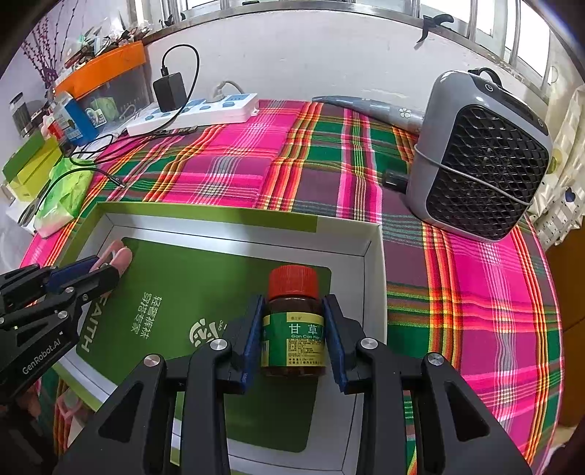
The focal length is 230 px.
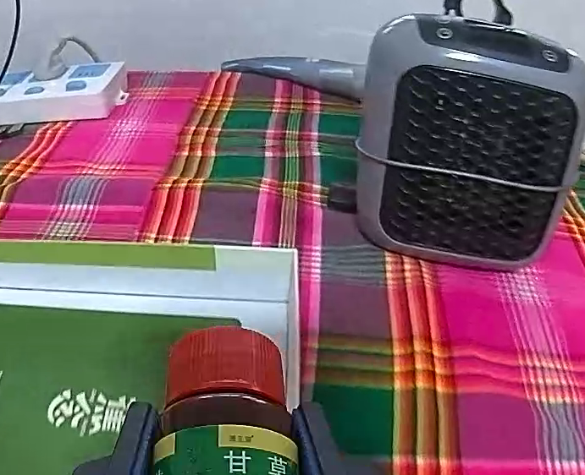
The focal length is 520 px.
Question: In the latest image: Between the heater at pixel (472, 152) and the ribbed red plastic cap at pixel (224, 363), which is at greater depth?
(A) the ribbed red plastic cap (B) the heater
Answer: B

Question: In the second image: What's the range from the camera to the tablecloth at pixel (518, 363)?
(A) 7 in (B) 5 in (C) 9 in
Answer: C

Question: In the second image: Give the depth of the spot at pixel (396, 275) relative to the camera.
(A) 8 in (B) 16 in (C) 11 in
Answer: C

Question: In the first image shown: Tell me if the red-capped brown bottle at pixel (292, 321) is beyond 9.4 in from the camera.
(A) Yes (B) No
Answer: B

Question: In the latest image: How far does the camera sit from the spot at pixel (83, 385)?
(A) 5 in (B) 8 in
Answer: B

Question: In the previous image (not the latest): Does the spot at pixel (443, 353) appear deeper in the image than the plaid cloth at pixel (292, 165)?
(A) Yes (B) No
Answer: B

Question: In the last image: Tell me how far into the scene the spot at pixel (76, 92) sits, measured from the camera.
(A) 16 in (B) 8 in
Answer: A

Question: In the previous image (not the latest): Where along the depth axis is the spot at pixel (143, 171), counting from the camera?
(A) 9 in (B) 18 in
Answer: A

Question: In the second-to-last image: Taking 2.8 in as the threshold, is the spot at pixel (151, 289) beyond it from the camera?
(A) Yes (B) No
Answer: A

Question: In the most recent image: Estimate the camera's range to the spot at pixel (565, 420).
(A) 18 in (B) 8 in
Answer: B

